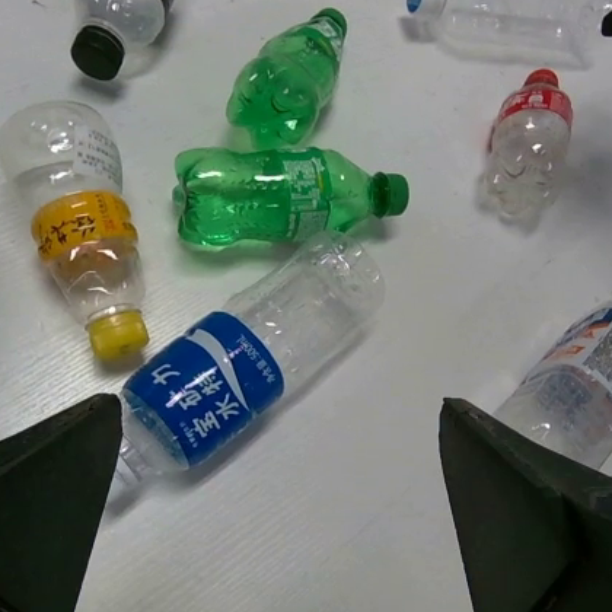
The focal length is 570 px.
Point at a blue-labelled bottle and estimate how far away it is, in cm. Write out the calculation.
Location: (258, 348)
Endpoints: (199, 322), (266, 408)
Size in pixels = sqrt((266 - 199)^2 + (408 - 322)^2) = 109 px
True size ≈ 6.0 cm
Distance from the camera = focal length * true size / size in pixels = 570 * 6.0 / 109 = 31.4 cm
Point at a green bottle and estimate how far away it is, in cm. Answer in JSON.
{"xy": [265, 195], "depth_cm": 35.6}
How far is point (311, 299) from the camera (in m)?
0.347
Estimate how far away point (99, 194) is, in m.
0.321
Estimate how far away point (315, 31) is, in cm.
40.3
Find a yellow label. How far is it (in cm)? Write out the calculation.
Location: (73, 220)
Endpoints: (32, 233), (129, 212)
Size in pixels = sqrt((129 - 32)^2 + (233 - 212)^2) = 99 px
True size ≈ 5.4 cm
Distance from the camera = focal length * true size / size in pixels = 570 * 5.4 / 99 = 31.1 cm
